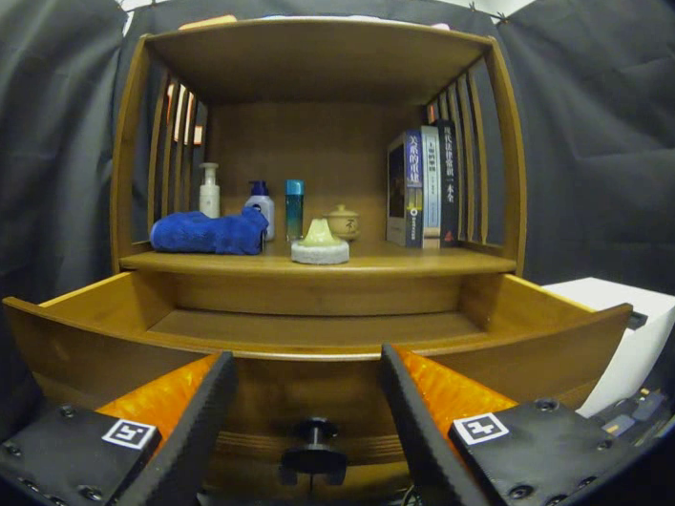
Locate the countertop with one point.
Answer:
(414, 259)

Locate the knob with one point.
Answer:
(312, 450)

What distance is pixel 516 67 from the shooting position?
1129 mm

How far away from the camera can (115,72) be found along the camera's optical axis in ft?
3.07

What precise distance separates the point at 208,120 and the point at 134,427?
81.3cm

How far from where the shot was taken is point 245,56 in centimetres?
45.0

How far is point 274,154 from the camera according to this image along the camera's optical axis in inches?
28.87

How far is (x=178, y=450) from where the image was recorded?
2.60 inches

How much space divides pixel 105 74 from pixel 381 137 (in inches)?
50.54

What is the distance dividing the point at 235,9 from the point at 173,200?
1289 mm

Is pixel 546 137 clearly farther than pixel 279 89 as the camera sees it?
Yes

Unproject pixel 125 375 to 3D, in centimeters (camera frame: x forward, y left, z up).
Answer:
(16.6, 14.4, -10.4)

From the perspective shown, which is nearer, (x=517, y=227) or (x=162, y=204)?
(x=517, y=227)

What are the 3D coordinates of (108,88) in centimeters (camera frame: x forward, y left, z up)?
(92.1, 101.3, 83.3)

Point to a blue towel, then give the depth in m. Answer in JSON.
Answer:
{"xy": [209, 234], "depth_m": 0.444}

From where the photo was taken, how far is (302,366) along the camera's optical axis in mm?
170

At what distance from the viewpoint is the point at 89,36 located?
0.68 m

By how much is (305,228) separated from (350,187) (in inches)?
6.46

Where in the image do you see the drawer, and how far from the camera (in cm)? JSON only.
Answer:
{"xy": [314, 330], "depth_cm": 47.4}

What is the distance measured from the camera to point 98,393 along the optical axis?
16.7 centimetres

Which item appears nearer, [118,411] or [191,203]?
[118,411]
